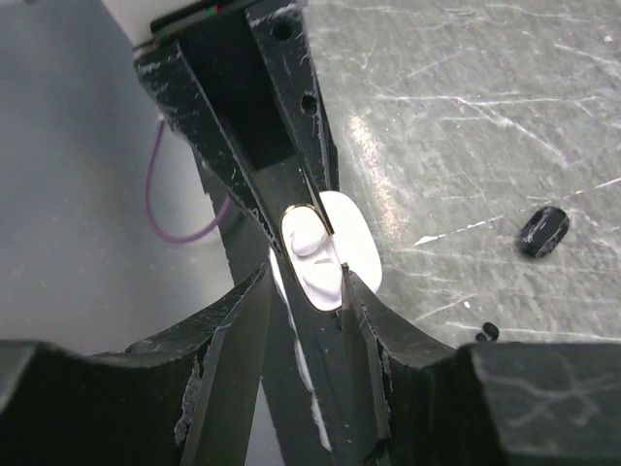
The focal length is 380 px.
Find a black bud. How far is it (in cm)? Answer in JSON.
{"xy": [541, 231], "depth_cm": 42.7}
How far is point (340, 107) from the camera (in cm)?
49.5
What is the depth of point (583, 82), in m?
0.484
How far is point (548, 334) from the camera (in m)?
0.429
